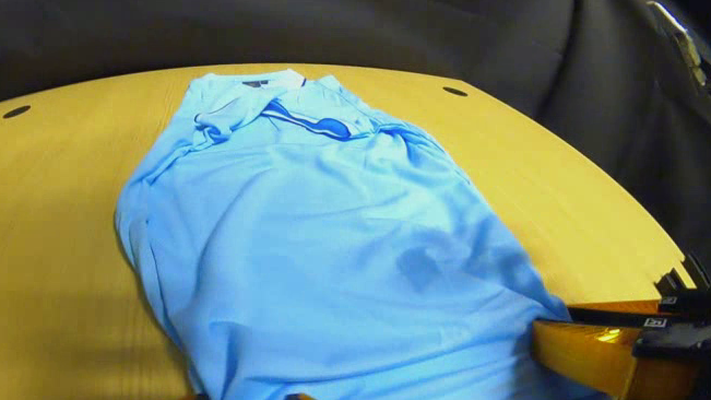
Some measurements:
* **camera-nearest of the spot at pixel <298, 248> and the spot at pixel <412, 175>:** The spot at pixel <298, 248>.
* **the spot at pixel <133, 105> camera depth:** 0.39 m.
* **the spot at pixel <138, 270> to the spot at pixel <92, 345> straight line:** 0.06 m.
